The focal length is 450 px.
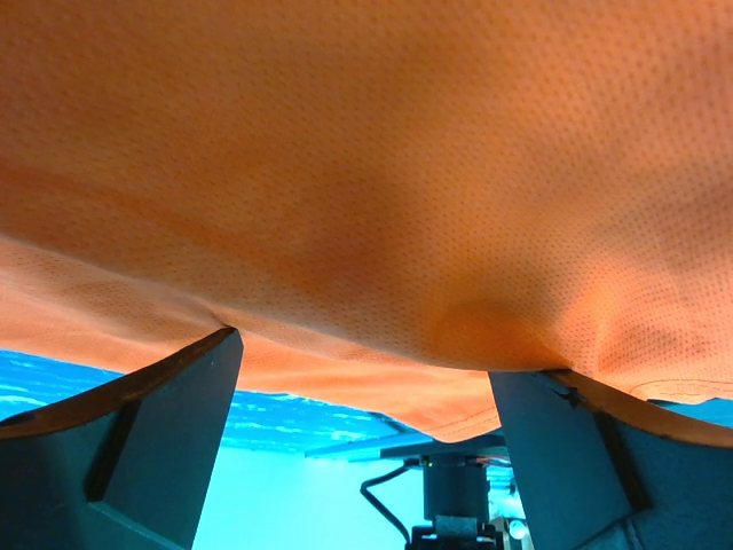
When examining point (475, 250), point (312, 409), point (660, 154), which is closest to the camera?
point (660, 154)

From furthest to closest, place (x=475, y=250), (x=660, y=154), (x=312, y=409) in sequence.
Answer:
(x=312, y=409)
(x=475, y=250)
(x=660, y=154)

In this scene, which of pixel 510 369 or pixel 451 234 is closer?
pixel 451 234

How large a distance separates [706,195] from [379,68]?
0.07 meters

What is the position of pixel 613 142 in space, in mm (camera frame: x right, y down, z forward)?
(44, -25, 80)

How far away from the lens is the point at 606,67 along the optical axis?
0.07 m

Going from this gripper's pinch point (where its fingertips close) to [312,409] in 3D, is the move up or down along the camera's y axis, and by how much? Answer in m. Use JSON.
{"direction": "down", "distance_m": 0.068}

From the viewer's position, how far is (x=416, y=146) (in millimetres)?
84

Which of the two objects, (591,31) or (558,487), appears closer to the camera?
(591,31)

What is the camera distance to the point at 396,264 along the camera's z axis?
10.3 cm

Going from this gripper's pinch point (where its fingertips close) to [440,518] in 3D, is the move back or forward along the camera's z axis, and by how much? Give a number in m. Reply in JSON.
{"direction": "forward", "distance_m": 0.260}

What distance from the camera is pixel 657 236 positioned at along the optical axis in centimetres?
9.5

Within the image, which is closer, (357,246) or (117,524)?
(117,524)

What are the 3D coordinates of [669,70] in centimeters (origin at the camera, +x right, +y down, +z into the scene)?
(4.8, -3.3, 7.0)

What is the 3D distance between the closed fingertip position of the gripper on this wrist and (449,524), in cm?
33.7

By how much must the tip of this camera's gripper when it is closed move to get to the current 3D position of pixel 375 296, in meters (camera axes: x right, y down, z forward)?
(0.004, -0.015, -0.041)

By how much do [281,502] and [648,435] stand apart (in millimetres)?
669

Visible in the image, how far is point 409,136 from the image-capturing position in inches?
3.27

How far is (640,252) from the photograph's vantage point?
0.325ft

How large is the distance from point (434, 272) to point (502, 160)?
0.03 m

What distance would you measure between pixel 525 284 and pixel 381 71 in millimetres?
61

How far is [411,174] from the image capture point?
8.9 cm

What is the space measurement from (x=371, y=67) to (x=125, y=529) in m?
0.09

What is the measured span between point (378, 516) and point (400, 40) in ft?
2.49

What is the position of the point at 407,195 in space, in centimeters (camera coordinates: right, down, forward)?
(0.8, -1.7, 9.2)

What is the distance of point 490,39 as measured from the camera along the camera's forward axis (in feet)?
0.22

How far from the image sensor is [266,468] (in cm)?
64.3
